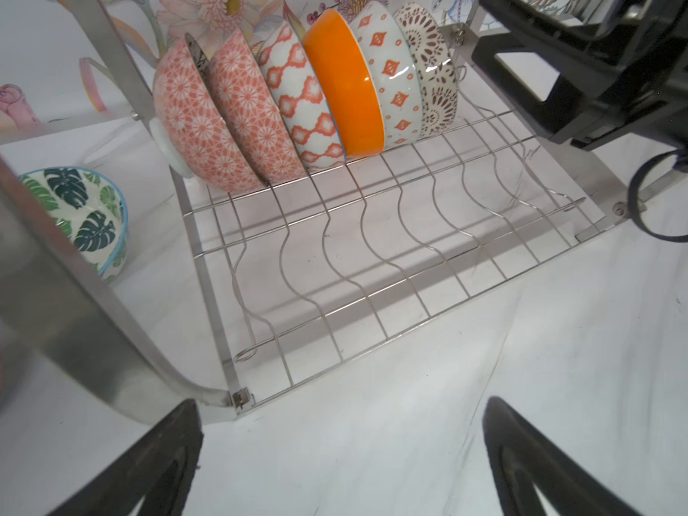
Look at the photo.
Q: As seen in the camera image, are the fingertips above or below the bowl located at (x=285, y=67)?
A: Below.
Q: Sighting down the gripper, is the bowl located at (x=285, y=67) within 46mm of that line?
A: No.
